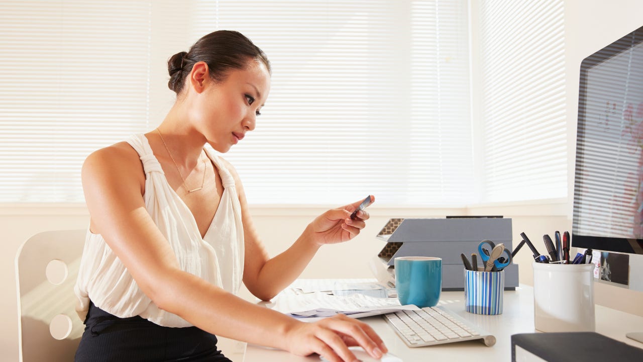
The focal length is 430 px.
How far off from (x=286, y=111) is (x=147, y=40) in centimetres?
81

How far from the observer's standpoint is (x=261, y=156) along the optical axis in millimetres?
2221

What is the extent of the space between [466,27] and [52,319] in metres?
2.24

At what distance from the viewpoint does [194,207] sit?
113 cm

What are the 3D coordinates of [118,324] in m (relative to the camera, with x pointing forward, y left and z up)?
(0.93, 0.44, -0.31)

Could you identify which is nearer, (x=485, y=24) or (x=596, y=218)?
(x=596, y=218)

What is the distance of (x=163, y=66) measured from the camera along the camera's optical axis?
222 centimetres

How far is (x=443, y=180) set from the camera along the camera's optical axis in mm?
2254

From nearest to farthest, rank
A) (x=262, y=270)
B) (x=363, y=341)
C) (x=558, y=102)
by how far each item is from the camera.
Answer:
(x=363, y=341) → (x=262, y=270) → (x=558, y=102)

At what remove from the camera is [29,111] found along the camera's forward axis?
2188 millimetres

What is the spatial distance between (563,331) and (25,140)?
2445 mm

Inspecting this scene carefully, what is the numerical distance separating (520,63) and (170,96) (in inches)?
65.4

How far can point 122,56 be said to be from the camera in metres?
2.21

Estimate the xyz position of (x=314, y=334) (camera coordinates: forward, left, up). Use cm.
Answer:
(56, 1, -20)

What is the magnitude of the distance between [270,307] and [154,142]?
52 centimetres

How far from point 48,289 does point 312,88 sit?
1.56 metres

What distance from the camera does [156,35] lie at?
223 cm

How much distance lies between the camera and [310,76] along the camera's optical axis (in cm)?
227

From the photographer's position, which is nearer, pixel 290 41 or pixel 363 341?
pixel 363 341

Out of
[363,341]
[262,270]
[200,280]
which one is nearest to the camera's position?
[363,341]

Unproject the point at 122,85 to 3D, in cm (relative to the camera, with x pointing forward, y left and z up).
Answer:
(221, 102, 49)

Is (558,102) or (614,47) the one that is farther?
(558,102)

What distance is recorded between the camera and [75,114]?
2189 mm
